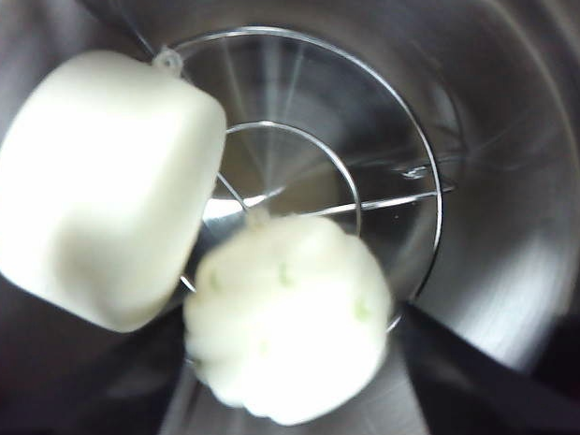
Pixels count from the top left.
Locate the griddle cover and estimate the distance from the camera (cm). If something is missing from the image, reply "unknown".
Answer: unknown
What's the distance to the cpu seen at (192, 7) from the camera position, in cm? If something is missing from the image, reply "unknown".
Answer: unknown
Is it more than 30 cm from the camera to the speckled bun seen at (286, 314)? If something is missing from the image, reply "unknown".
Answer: No
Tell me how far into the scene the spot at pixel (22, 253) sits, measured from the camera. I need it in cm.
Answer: 8.5 cm
